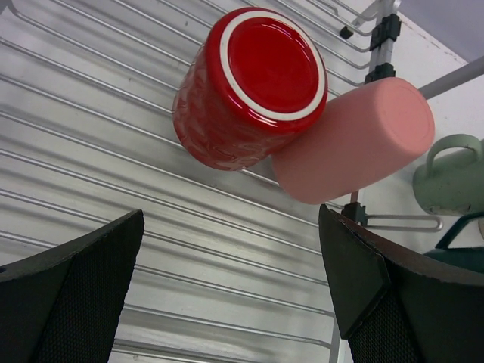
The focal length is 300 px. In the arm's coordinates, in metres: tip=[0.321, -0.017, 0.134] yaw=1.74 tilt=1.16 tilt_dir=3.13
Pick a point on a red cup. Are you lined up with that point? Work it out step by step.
Red cup: at (250, 87)
Going straight down, the gripper lands at: (181, 248)
Gap right in the picture ≈ 0.005 m
Gap up in the picture ≈ 0.077 m
Picture right, in the arm's axes = (cos(yaw), sin(yaw)) = (cos(1.74), sin(1.74)) = (-0.168, 0.986)
Picture up, in the arm's axes = (-sin(yaw), cos(yaw)) = (-0.986, -0.168)
Move = gap right × picture right + gap up × picture up = 0.005 × (-0.168, 0.986) + 0.077 × (-0.986, -0.168) = (-0.077, -0.008) m
New position = tip + move = (0.321, -0.017) + (-0.077, -0.008) = (0.244, -0.025) m
Distance to move = √((-0.077)² + (-0.008)²) = 0.077 m
Lined up (within 0.02 m)? 0.077 ≥ 0.02, so no
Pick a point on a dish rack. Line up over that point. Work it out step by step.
Dish rack: at (113, 151)
Going straight down, the gripper lands at: (181, 248)
Gap right in the picture ≈ -0.064 m
Gap up in the picture ≈ 0.079 m
Picture right, in the arm's axes = (cos(yaw), sin(yaw)) = (cos(1.74), sin(1.74)) = (-0.168, 0.986)
Picture up, in the arm's axes = (-sin(yaw), cos(yaw)) = (-0.986, -0.168)
Move = gap right × picture right + gap up × picture up = -0.064 × (-0.168, 0.986) + 0.079 × (-0.986, -0.168) = (-0.067, -0.076) m
New position = tip + move = (0.321, -0.017) + (-0.067, -0.076) = (0.254, -0.093) m
Distance to move = √((-0.067)² + (-0.076)²) = 0.101 m
Already lined up (within 0.02 m)? 0.101 ≥ 0.02, so no
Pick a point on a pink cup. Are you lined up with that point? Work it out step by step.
Pink cup: at (352, 140)
Going straight down, the gripper lands at: (181, 248)
Gap right in the picture ≈ 0.075 m
Gap up in the picture ≈ 0.059 m
Picture right, in the arm's axes = (cos(yaw), sin(yaw)) = (cos(1.74), sin(1.74)) = (-0.168, 0.986)
Picture up, in the arm's axes = (-sin(yaw), cos(yaw)) = (-0.986, -0.168)
Move = gap right × picture right + gap up × picture up = 0.075 × (-0.168, 0.986) + 0.059 × (-0.986, -0.168) = (-0.071, 0.064) m
New position = tip + move = (0.321, -0.017) + (-0.071, 0.064) = (0.250, 0.047) m
Distance to move = √((-0.071)² + 0.064²) = 0.096 m
Lined up (within 0.02 m)? 0.096 ≥ 0.02, so no
